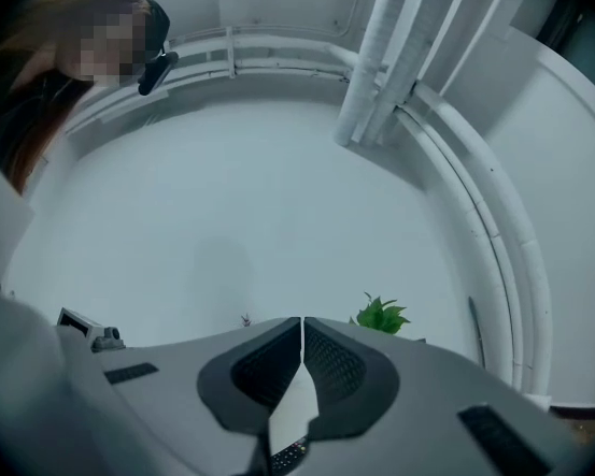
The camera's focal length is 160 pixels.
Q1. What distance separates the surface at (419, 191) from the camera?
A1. 942 millimetres

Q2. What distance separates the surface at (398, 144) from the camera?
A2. 1057 millimetres

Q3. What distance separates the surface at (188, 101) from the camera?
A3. 1140 millimetres

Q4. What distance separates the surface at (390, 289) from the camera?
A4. 668 millimetres

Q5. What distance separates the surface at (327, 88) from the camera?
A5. 1314 millimetres

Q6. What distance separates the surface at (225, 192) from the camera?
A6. 768 millimetres

